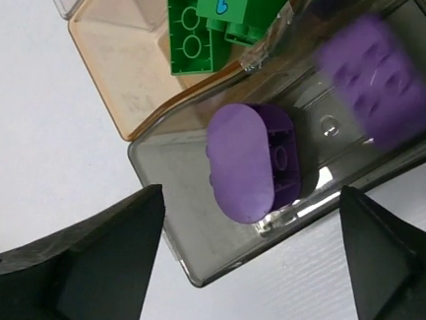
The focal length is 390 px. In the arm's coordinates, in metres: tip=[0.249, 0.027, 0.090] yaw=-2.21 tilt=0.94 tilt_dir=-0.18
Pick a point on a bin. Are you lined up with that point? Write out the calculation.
Bin: at (185, 208)
Where the gripper would land if lowered straight down: (325, 172)
Error right in the picture ≈ -0.057 m
Error up in the picture ≈ -0.016 m
Picture right, in the arm's axes = (cos(yaw), sin(yaw)) = (cos(-2.21), sin(-2.21)) = (-0.597, -0.803)
Picture up, in the arm's axes = (-sin(yaw), cos(yaw)) = (0.803, -0.597)
Move = error right × picture right + error up × picture up = -0.057 × (-0.597, -0.803) + (-0.016) × (0.803, -0.597) = (0.021, 0.055) m
Target = tip + move = (0.249, 0.027) + (0.021, 0.055) = (0.270, 0.082) m
Length of the move = √(0.021² + 0.055²) = 0.059 m
Lined up (within 0.02 m)? 0.059 ≥ 0.02, so no
